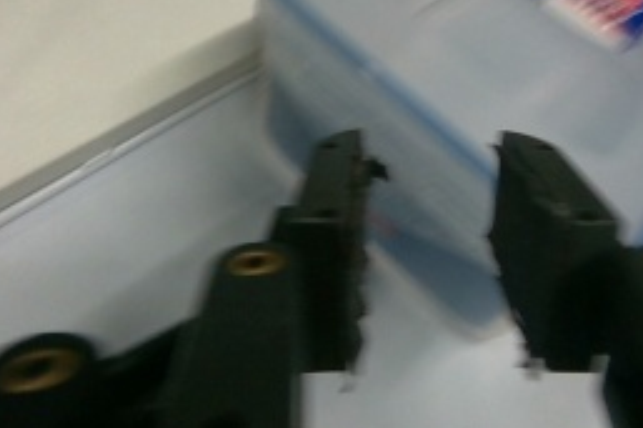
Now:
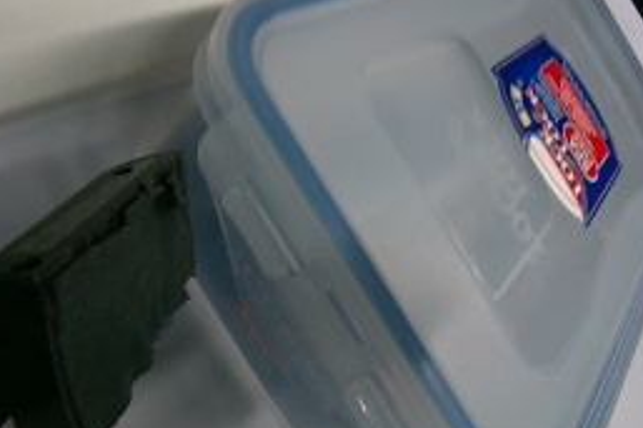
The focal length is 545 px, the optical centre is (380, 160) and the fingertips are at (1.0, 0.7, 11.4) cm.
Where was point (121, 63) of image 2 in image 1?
[222, 60]
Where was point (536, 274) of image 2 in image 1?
[568, 99]
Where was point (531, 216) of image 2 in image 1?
[557, 58]
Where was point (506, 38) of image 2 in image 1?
out of view
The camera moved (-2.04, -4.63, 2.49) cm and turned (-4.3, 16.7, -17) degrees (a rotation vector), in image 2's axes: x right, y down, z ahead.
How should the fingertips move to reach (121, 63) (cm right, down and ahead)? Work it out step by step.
Same point in image 1: (222, 60)
Lens distortion: small
Corrected for the turn = (222, 60) rotated by (4.3, -16.7, 17) degrees = (76, -74)
Disparity in y = -74 - 63 = -137 px
Pixels from centre = -74 - 160 = -234 px
Depth = (focal length × move down - pixels from centre × move ahead) / disparity = (545 × (-4.63) - (-234) × 2.49) / (-137) = (-2523.35 - (-582.66)) / (-137) = -1940.69 / (-137) = 14.2 cm
Right of the camera = (x - centre x) × depth / focal length = (121 - 380) × 14.2 / 545 = -6.7 cm
Down from the camera = (y - centre y) × depth / focal length = (63 - 160) × 14.2 / 545 = -2.5 cm
From the fingertips = (right, down, depth) - fingertips = (-6.7, -2.5, 14.2) - (1.0, 0.7, 11.4) = (-7.7, -3.2, 2.8) cm
Is that point where the fingertips would close? no
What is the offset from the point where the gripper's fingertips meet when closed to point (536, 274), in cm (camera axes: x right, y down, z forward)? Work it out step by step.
Same point in image 1: (568, 99)
Lens distortion: small
Corrected for the turn = (568, 99) rotated by (4.3, -16.7, 17) degrees = (420, 95)
Disparity in y = 95 - 274 = -179 px
Pixels from centre = 95 - 160 = -65 px
Depth = (focal length × move down - pixels from centre × move ahead) / disparity = (545 × (-4.63) - (-65) × 2.49) / (-179) = (-2523.35 - (-161.85)) / (-179) = -2361.5 / (-179) = 13.2 cm
Right of the camera = (x - centre x) × depth / focal length = (536 - 380) × 13.2 / 545 = 3.8 cm
Down from the camera = (y - centre y) × depth / focal length = (274 - 160) × 13.2 / 545 = 2.8 cm
From the fingertips = (right, down, depth) - fingertips = (3.8, 2.8, 13.2) - (1.0, 0.7, 11.4) = (2.8, 2.1, 1.8) cm
Is that point where the fingertips would close? no
